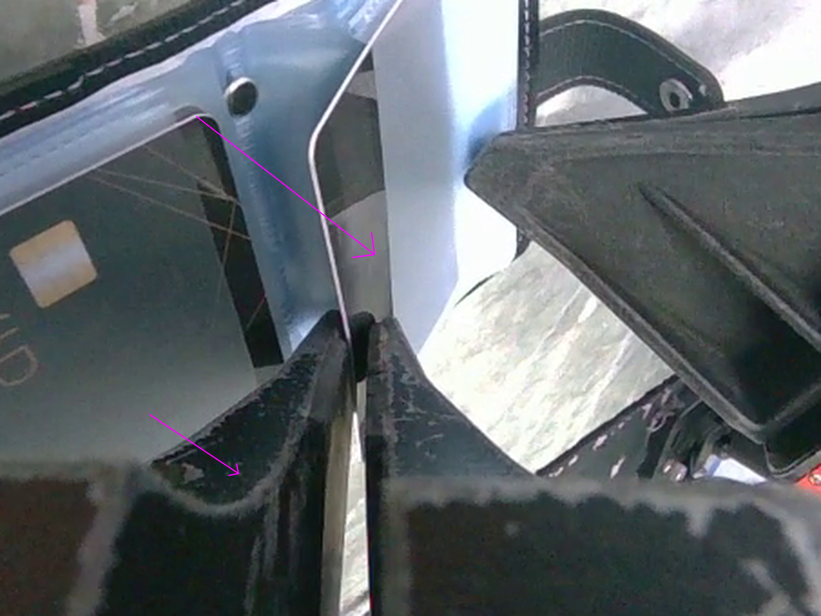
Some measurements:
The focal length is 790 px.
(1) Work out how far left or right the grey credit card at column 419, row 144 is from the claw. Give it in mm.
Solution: 11 millimetres to the right.
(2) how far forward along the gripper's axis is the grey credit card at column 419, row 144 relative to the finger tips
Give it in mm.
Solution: 31 millimetres.
